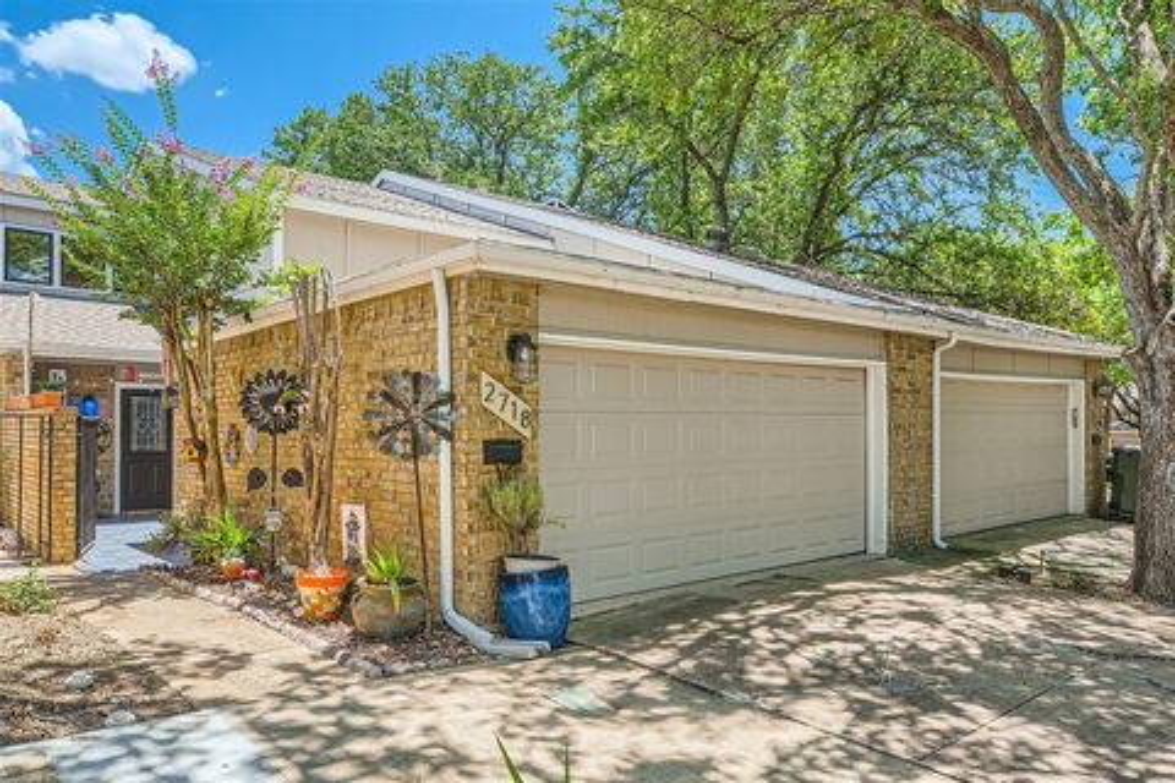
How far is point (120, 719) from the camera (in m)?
4.438
